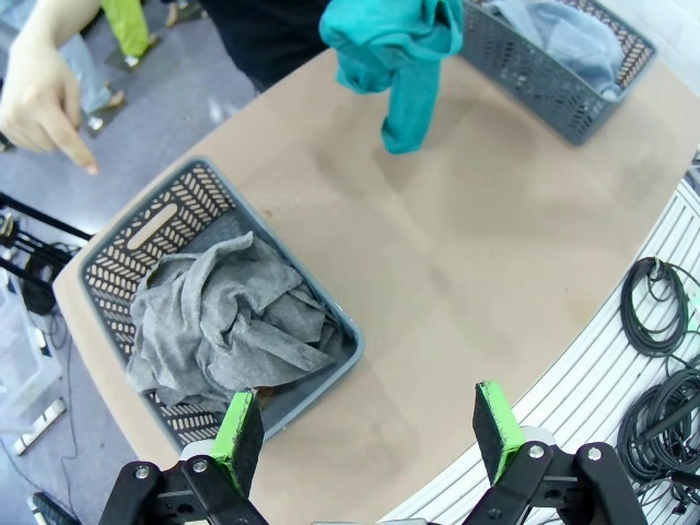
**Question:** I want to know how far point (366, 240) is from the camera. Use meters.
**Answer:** Roughly 0.514 m from the viewpoint.

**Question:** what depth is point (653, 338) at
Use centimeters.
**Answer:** Somewhere near 55.5 cm.

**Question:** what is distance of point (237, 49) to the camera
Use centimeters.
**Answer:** Approximately 66.4 cm.

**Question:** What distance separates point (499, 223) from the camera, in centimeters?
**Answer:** Approximately 50.2 cm.

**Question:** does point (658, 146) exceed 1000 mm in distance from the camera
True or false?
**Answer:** false

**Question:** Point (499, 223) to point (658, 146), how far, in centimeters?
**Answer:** Close to 36.3 cm.

